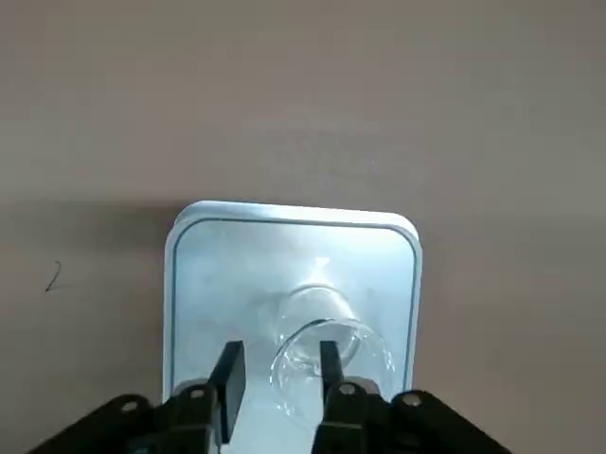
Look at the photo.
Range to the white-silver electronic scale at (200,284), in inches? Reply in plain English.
The distance between the camera and the white-silver electronic scale at (200,284) comes out to 7.9 in.
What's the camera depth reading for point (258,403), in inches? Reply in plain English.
Looking through the camera, point (258,403) is about 8.4 in away.
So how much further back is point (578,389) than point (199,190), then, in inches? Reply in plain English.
The front-to-back separation from point (199,190) back to point (578,389) is 1.6 in.
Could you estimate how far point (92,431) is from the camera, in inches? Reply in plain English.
From the viewpoint of this photo, point (92,431) is 3.6 in away.
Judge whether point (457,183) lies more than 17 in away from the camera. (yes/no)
no
